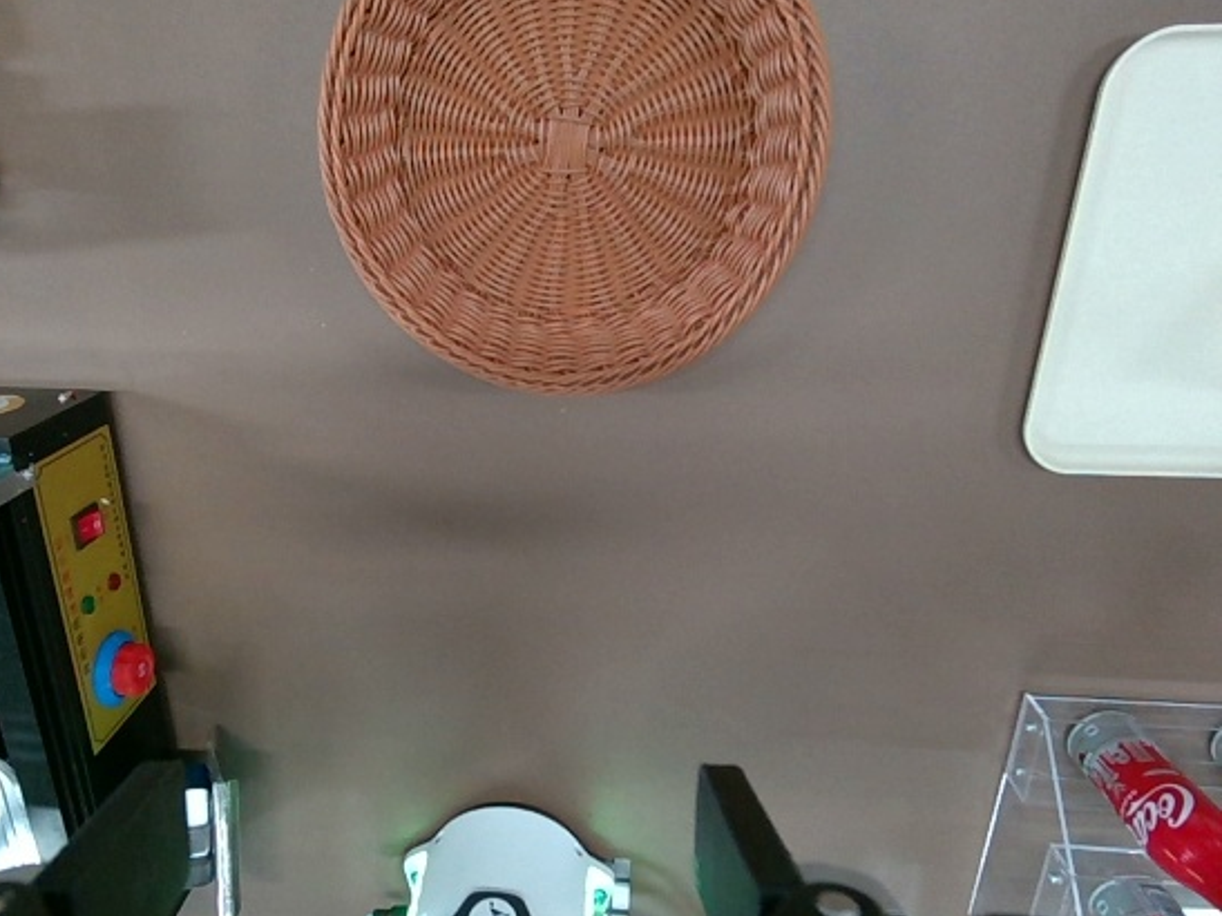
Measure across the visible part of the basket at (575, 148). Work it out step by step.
Physical size: about 29.0 cm
Edges: (325, 173), (820, 173)
Apparent size = 820 - 325 = 495 px
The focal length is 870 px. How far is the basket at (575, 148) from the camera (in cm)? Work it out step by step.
Distance from the camera = focal length * physical size / apparent size = 870 * 29.0 / 495 = 51.0 cm
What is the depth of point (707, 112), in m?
0.52
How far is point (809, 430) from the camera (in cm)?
60.0
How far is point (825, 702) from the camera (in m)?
0.68
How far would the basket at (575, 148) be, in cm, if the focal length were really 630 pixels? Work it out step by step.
Distance from the camera = focal length * physical size / apparent size = 630 * 29.0 / 495 = 36.9 cm
